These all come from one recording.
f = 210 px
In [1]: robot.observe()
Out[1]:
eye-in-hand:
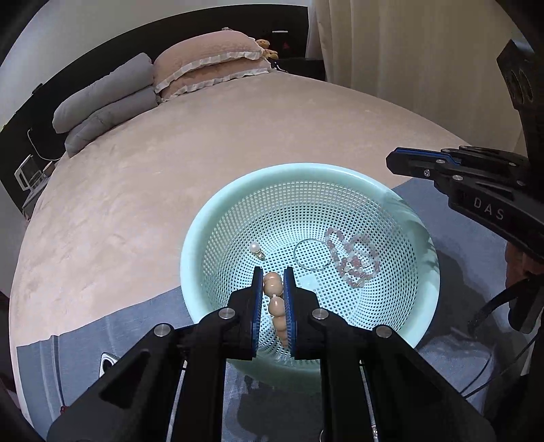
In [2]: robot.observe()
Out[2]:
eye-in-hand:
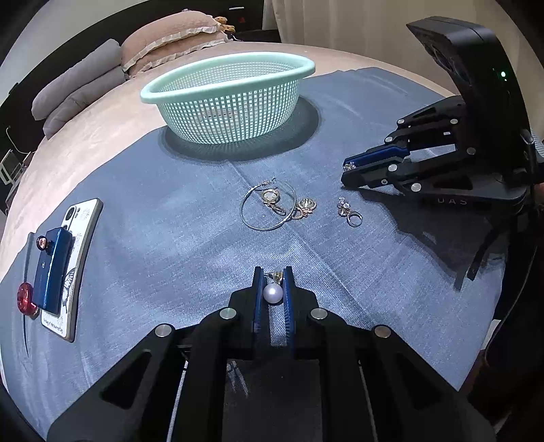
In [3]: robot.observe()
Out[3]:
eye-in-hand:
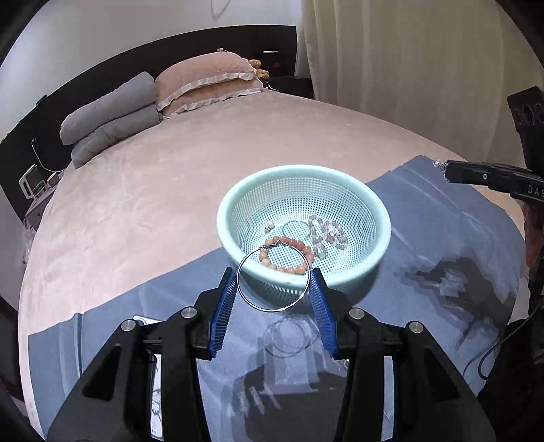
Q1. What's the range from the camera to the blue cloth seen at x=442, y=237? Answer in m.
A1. 0.279 m

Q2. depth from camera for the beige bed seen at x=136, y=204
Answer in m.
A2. 0.416 m

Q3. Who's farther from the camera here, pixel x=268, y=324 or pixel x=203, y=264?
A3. pixel x=203, y=264

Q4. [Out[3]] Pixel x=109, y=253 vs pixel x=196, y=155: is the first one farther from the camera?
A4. no

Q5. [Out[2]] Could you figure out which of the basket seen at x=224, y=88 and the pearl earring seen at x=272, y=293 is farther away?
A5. the basket

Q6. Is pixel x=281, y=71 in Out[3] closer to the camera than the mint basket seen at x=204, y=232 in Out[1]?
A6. no

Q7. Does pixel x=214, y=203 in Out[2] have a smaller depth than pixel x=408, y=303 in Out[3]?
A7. yes

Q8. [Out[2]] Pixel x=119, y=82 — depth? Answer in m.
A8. 0.745 m

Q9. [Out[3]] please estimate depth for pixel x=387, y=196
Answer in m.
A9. 0.360 m

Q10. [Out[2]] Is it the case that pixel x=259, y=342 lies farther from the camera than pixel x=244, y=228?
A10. no

